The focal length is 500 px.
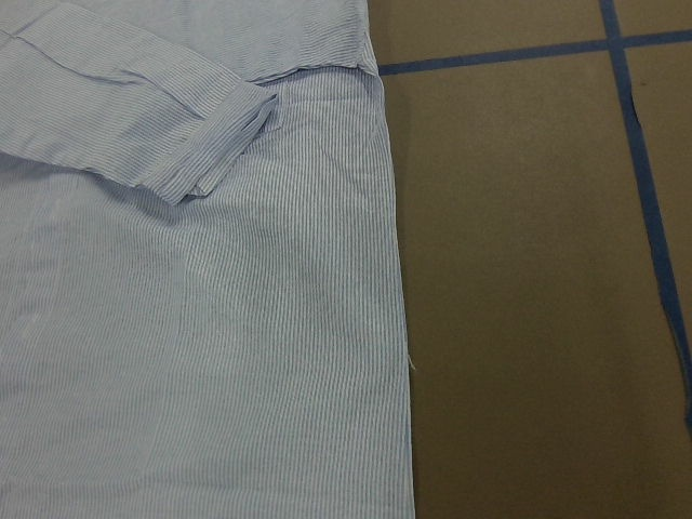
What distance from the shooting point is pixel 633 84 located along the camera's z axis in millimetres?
339

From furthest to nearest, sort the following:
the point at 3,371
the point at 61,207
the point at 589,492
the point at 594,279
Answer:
the point at 61,207 > the point at 3,371 > the point at 594,279 > the point at 589,492

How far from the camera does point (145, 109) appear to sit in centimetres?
39.1

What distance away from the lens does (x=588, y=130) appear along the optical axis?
33.3cm

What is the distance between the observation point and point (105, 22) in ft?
1.50

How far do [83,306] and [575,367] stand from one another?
0.32 m

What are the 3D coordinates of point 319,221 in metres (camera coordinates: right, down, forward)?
(-0.019, -0.025, 0.341)

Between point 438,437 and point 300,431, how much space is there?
0.263 feet

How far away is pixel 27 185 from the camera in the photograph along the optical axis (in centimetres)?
40.6

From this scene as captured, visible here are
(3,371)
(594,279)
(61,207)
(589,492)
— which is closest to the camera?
(589,492)

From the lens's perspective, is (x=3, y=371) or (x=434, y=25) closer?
(x=3, y=371)

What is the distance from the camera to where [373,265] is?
325 millimetres

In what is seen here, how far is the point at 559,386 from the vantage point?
0.28 meters

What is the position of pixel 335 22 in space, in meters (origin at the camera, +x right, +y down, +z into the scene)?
(-0.009, -0.188, 0.398)

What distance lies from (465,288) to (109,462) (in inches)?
9.64

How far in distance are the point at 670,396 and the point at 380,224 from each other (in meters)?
0.19

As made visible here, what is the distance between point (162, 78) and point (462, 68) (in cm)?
23.5

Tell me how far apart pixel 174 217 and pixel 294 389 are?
0.16 metres

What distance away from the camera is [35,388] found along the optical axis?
33.6 centimetres

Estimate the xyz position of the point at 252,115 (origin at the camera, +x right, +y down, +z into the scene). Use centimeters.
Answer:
(-7.0, -10.6, 37.1)

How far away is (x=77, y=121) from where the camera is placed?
0.41m

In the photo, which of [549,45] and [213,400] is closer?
[213,400]
